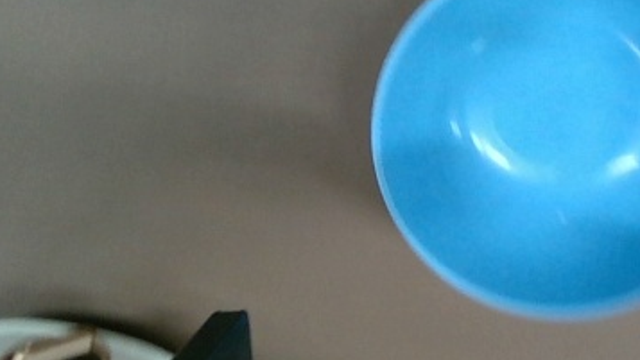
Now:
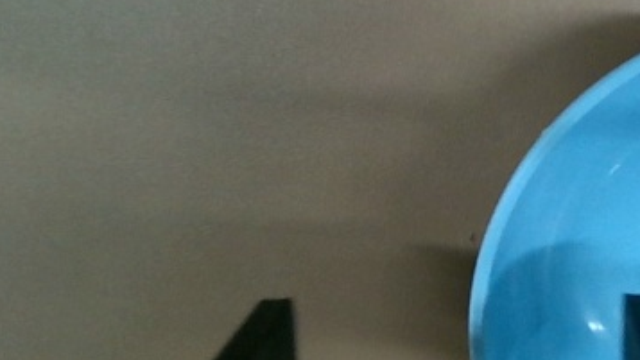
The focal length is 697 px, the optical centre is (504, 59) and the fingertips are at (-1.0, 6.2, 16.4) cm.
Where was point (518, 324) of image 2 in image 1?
[408, 149]
